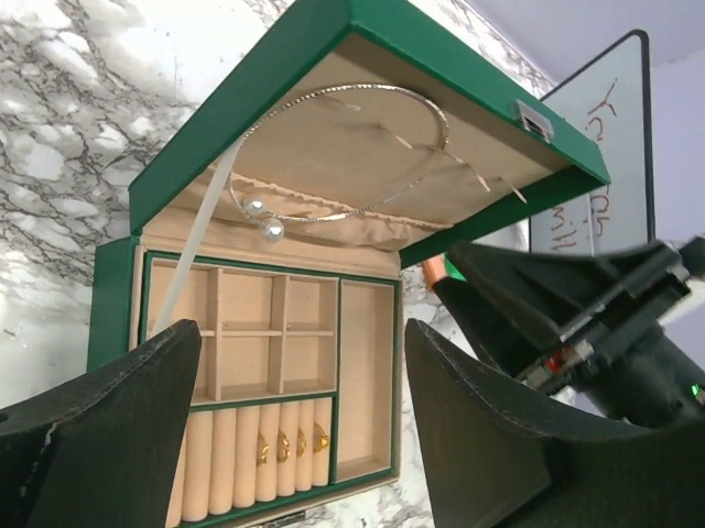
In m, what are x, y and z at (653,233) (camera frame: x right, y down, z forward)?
(0.292, -0.029, 0.478)

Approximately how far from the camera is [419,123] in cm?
22.5

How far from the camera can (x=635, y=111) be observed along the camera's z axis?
50.7 centimetres

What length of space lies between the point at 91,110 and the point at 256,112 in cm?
18.1

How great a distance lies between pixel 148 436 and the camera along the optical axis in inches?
3.93

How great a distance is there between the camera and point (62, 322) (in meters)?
0.27

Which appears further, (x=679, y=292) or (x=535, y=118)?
(x=679, y=292)

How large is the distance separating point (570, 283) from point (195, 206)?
215 mm

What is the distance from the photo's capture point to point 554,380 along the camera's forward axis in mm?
265

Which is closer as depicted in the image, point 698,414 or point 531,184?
point 698,414

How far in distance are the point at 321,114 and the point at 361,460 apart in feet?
0.92

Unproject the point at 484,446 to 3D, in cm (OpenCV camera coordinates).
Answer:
(2.2, 3.0, 7.9)

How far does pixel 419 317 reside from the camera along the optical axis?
0.52 m

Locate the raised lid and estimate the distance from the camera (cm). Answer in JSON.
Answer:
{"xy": [480, 94], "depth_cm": 19.0}

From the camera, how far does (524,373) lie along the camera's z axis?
284 mm

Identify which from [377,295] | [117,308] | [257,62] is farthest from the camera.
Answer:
[377,295]

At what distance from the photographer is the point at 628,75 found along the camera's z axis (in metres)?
0.52

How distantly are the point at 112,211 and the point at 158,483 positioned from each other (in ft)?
0.77
